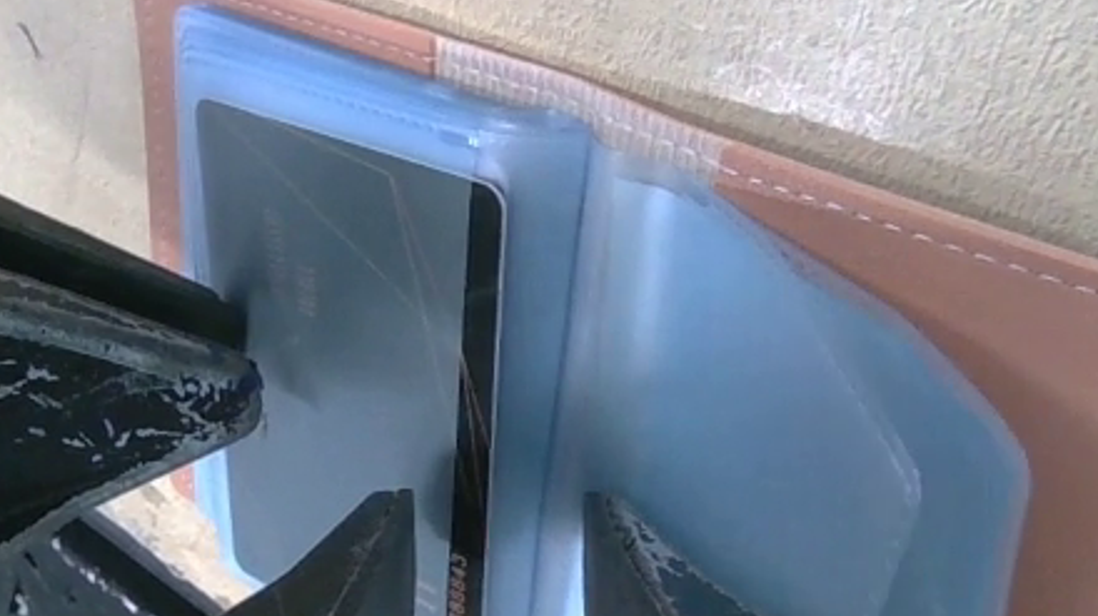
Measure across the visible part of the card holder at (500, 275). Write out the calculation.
True size ≈ 10.9 cm
Opposite edges: (249, 331), (1013, 557)
Size in the image = √((1013 - 249)² + (557 - 331)²) = 797 px
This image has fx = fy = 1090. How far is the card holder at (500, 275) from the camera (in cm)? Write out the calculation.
Distance from the camera = focal length × true size / size in the image = 1090 × 10.9 / 797 = 14.9 cm
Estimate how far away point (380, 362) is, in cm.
15.3
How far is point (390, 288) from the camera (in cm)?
14.7
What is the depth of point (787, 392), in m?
0.13
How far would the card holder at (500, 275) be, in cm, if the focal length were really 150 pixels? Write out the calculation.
Distance from the camera = focal length × true size / size in the image = 150 × 10.9 / 797 = 2.1 cm
